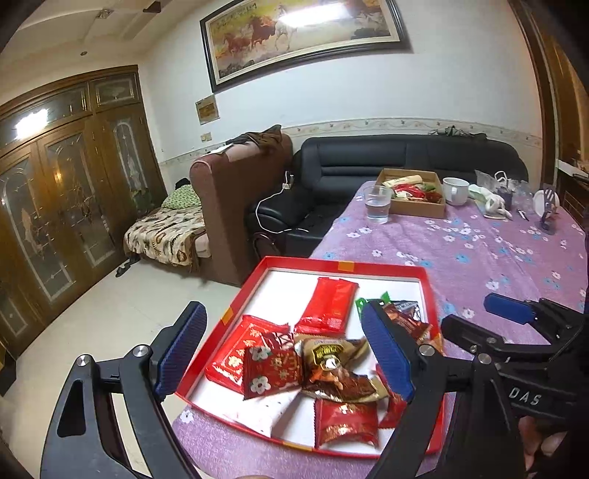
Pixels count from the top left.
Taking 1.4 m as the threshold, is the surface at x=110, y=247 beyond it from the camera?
yes
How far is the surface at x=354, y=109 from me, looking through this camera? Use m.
1.52 m
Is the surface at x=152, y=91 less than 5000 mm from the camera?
yes
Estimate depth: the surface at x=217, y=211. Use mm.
1282 mm
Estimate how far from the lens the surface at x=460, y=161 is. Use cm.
112 cm
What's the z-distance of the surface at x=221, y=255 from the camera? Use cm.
146 cm
